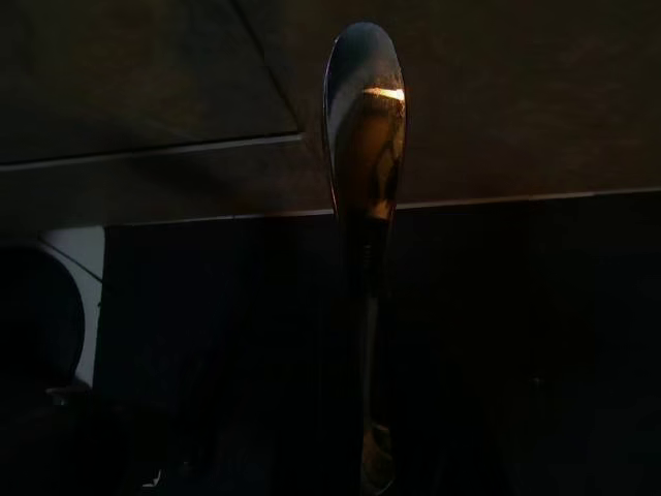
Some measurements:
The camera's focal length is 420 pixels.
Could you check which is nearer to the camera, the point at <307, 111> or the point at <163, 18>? point at <163, 18>
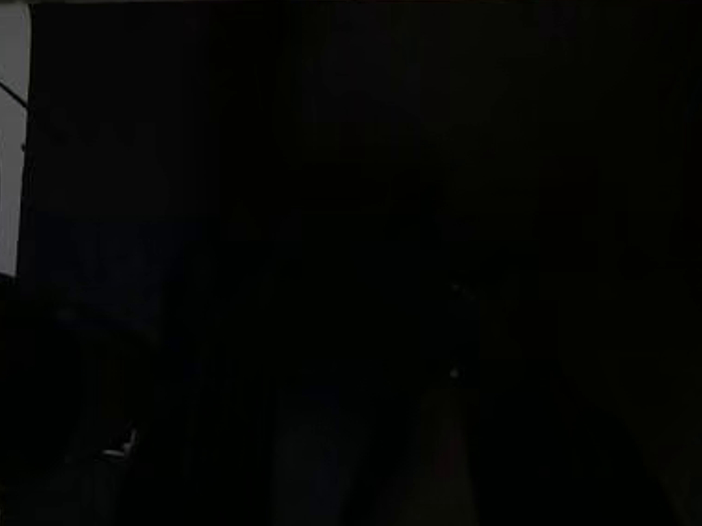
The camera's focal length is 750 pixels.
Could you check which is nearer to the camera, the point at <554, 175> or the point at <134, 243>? point at <554, 175>
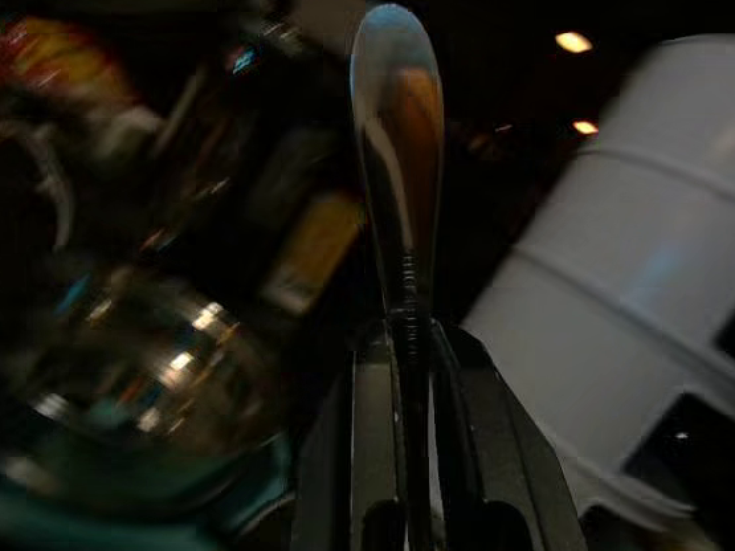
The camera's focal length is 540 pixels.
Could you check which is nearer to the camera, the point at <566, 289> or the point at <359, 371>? point at <359, 371>
